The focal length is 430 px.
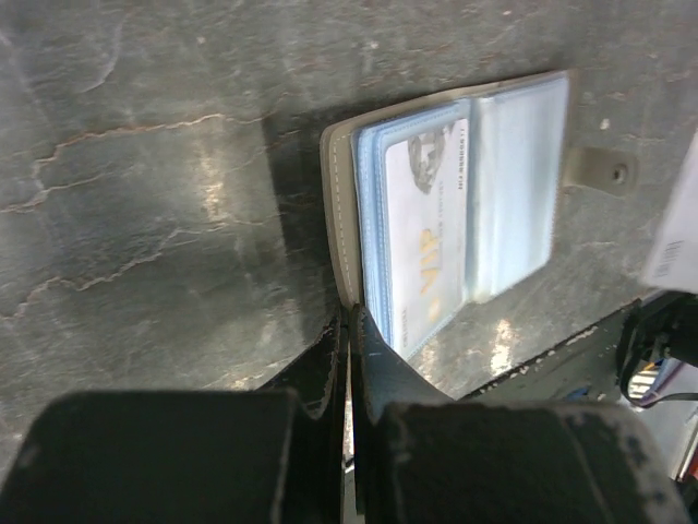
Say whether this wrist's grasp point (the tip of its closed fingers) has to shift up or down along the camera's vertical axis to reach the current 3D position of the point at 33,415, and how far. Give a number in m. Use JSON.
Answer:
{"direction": "down", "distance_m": 0.023}

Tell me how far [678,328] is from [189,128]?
18.23 inches

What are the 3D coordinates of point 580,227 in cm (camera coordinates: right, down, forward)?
(14.3, -2.3, 27.0)

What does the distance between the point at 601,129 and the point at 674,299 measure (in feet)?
0.859

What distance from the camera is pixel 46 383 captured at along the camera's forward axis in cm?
11.8

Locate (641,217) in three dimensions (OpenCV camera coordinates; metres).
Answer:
(0.218, -0.035, 0.323)

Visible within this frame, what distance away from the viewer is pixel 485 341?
0.810ft

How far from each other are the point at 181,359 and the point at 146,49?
9.2 centimetres

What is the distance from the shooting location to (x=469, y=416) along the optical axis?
33 millimetres

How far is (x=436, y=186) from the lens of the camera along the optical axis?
0.160 metres

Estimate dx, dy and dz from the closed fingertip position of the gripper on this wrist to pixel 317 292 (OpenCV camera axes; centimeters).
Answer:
(-1.2, -0.9, 1.5)

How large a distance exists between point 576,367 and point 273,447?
0.362m

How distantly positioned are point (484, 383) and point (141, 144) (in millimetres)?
229

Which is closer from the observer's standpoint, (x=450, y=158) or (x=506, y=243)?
(x=450, y=158)

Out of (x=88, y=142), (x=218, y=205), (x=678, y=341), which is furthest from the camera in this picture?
(x=678, y=341)

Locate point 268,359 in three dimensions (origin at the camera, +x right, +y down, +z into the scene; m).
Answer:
(-0.033, 0.036, 0.161)

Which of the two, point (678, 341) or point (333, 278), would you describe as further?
point (678, 341)

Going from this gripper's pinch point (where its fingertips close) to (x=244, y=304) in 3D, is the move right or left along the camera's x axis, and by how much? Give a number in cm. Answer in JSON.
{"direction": "left", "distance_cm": 3.6}

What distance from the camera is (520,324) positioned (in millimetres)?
266

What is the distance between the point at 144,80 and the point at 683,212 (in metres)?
0.187

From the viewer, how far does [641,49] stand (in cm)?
24.5

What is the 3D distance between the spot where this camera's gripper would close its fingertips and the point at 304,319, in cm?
2.3

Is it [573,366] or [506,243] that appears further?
[573,366]

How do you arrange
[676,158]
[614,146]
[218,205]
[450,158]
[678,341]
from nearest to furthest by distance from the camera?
[218,205] → [450,158] → [614,146] → [676,158] → [678,341]

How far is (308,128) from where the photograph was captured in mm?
140

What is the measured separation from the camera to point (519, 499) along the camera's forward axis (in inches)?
1.14

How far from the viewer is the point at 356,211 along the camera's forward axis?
0.139 metres
